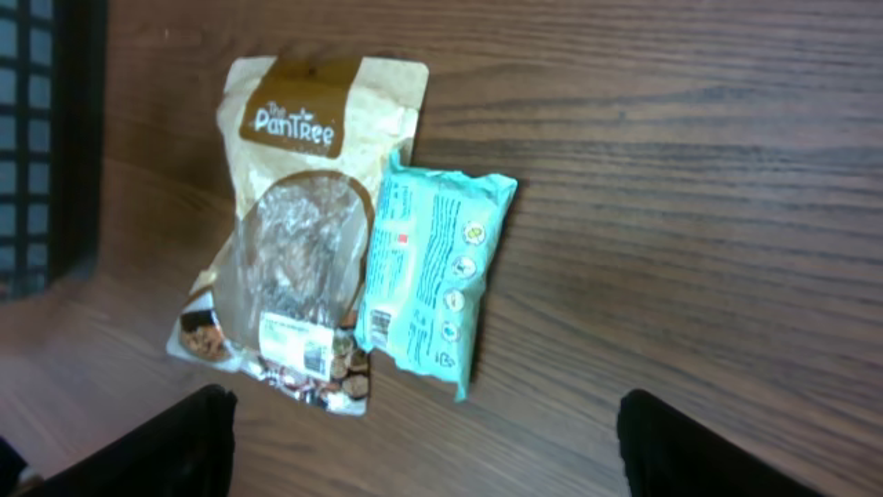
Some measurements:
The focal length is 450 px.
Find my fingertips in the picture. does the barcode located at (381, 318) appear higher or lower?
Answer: Higher
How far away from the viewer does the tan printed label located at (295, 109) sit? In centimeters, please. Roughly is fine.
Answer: Approx. 28 centimeters
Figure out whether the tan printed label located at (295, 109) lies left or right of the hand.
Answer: Left
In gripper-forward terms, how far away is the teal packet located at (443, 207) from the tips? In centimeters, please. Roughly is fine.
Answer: Approx. 15 centimeters
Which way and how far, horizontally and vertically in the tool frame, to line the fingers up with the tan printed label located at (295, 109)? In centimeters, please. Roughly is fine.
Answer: Left: 9 centimeters, then up: 3 centimeters
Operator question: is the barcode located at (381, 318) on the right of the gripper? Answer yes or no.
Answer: No
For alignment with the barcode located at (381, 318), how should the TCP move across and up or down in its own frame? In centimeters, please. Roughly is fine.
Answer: Left: 3 centimeters, then down: 8 centimeters
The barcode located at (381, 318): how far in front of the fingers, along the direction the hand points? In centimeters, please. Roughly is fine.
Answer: Approx. 15 centimeters
